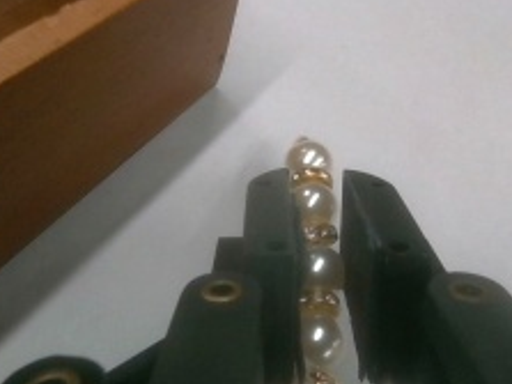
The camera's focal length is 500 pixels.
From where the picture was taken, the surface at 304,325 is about 8.5 cm away.
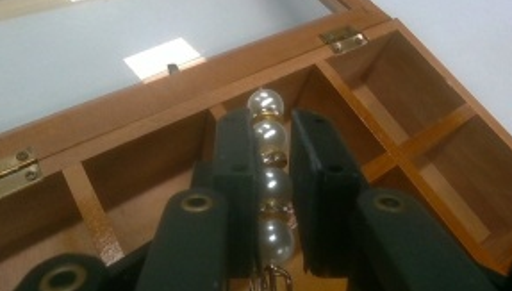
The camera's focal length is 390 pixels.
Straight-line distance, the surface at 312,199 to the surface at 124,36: 20.0 cm.
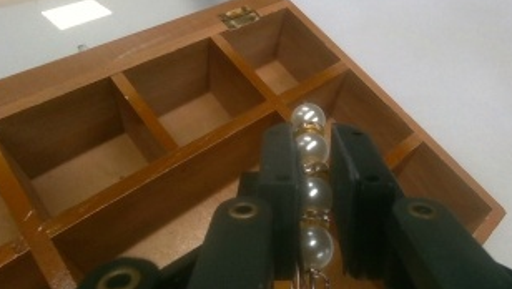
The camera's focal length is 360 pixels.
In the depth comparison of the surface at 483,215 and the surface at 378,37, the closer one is the surface at 483,215.
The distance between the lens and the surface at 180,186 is 19.1 cm.
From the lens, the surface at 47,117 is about 18.6 cm away.
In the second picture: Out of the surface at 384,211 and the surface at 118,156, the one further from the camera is the surface at 118,156.
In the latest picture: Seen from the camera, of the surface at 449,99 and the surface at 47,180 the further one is the surface at 449,99.
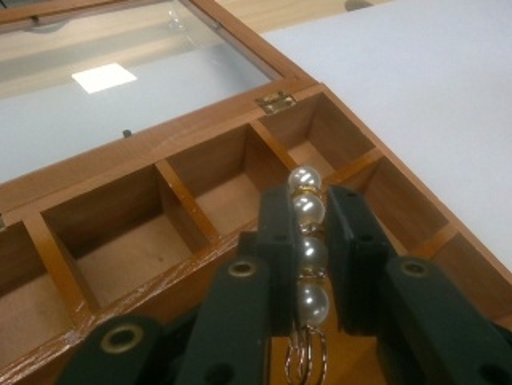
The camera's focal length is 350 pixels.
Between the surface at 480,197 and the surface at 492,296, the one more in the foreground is the surface at 492,296.
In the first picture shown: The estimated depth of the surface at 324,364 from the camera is 8.3 cm.
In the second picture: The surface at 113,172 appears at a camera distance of 16.6 cm.
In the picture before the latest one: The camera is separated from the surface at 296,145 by 9.5 cm.
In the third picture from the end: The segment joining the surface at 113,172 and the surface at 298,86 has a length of 10.4 cm.
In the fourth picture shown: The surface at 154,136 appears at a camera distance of 20.2 cm.
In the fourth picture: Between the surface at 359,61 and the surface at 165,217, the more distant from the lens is the surface at 359,61.
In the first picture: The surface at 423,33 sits 18.8 cm from the camera.
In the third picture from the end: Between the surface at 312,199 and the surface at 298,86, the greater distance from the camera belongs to the surface at 298,86.
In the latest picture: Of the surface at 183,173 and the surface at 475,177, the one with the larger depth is the surface at 475,177.
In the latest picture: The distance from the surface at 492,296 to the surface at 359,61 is 24.4 cm.
